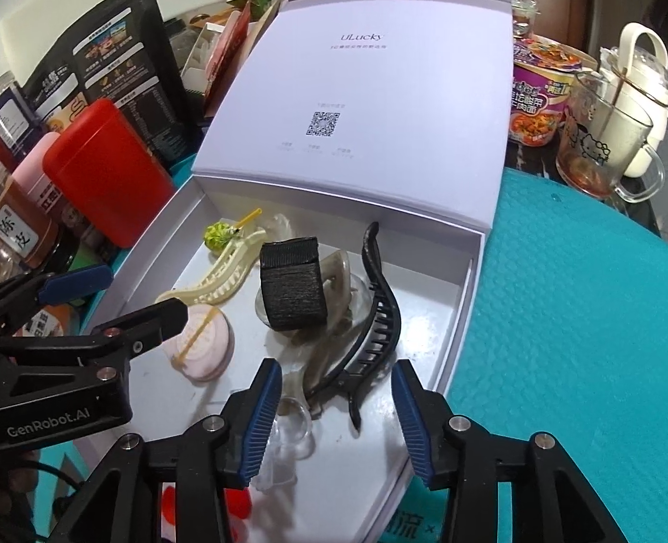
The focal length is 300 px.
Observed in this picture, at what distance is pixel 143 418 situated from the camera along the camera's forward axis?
168 millimetres

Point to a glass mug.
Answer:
[597,152]

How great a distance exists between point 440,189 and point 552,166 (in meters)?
0.21

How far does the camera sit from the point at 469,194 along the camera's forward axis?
0.14 m

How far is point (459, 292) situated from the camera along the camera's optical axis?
6.76 inches

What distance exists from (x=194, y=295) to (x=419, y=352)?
155 millimetres

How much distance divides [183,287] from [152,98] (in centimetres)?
22.0

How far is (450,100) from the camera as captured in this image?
0.14m

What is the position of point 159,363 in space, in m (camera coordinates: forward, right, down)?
(0.189, -0.132, 0.068)

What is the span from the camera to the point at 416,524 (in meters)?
0.11

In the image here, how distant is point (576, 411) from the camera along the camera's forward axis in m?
0.12

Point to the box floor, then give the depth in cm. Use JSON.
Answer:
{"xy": [420, 331], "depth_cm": 16.9}

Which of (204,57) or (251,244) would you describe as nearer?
(251,244)

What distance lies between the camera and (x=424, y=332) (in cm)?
16.8

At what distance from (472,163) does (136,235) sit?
1.006ft

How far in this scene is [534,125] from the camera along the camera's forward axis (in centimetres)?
22.9

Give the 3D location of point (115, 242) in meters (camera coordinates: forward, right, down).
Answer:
(0.264, -0.242, -0.036)

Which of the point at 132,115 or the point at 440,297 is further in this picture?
the point at 132,115

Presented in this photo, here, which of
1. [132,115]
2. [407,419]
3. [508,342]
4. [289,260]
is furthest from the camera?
[132,115]
